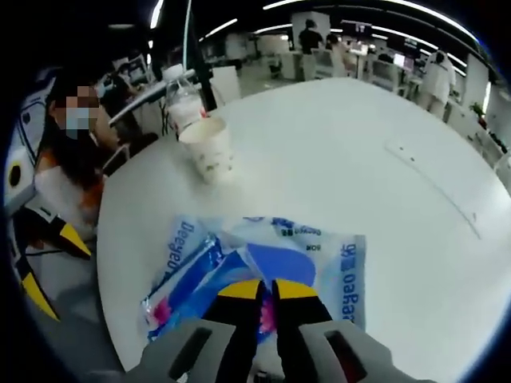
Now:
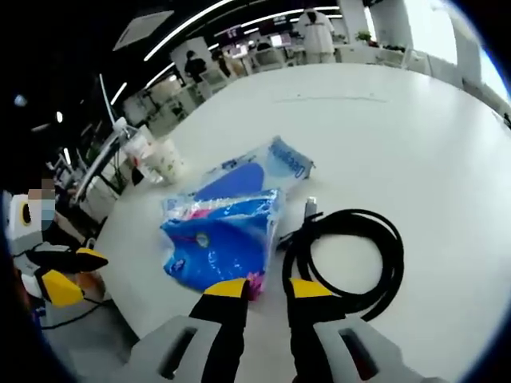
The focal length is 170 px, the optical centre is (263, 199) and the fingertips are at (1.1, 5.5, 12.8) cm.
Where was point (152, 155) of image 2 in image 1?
[191, 145]
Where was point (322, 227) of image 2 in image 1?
out of view
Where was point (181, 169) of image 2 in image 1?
[224, 175]
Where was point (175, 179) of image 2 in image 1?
[212, 182]
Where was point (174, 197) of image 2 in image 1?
[192, 222]
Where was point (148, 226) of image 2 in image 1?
[157, 221]
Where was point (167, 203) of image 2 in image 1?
[180, 226]
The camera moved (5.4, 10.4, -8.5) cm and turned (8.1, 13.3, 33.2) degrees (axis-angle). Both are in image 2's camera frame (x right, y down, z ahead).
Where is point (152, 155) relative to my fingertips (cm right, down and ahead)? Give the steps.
Match in image 1: (191, 145)
Lens distortion: too large to triangulate
Estimated depth ≈ 24.2 cm
Right of the camera ≈ -19.2 cm
Down from the camera ≈ -7.5 cm
Offset = (right, down, depth) - fingertips = (-19.2, -7.5, 24.2) - (1.1, 5.5, 12.8) = (-20.3, -13.0, 11.4) cm
Is that point where the fingertips would close? no
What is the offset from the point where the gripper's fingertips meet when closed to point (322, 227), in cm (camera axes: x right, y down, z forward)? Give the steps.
Match in image 1: out of view, so can't triangulate
Estimated depth ≈ 14.6 cm
Right of the camera ≈ 5.3 cm
Down from the camera ≈ 2.6 cm
Offset = (right, down, depth) - fingertips = (5.3, 2.6, 14.6) - (1.1, 5.5, 12.8) = (4.2, -2.9, 1.8) cm
Is that point where the fingertips would close? no
